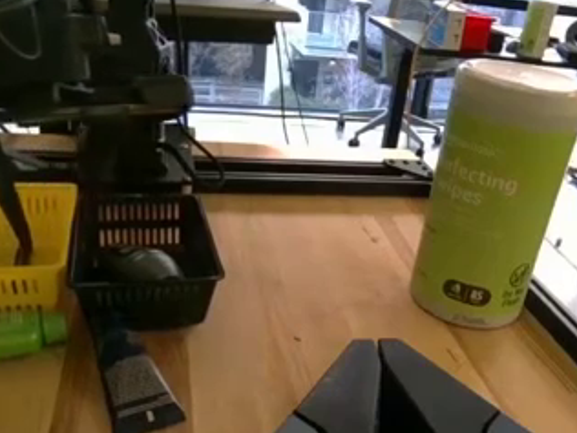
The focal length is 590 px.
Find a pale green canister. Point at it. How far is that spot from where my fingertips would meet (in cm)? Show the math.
Where the fingertips would meet: pixel (384, 358), depth ≈ 10.9 cm
Pale green canister: pixel (517, 114), depth ≈ 43.1 cm
Ahead = object depth − fingertip depth = 43.1 − 10.9 = 32.2 cm
Right of the fingertips ≈ 12.9 cm
Down from the fingertips ≈ -12.3 cm
Distance = √(ahead² + right² + down²) = √(32.2² + 12.9² + (-12.3)²) = 36.8 cm
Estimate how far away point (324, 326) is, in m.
0.500
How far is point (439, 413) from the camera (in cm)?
7.4
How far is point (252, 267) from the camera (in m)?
0.569
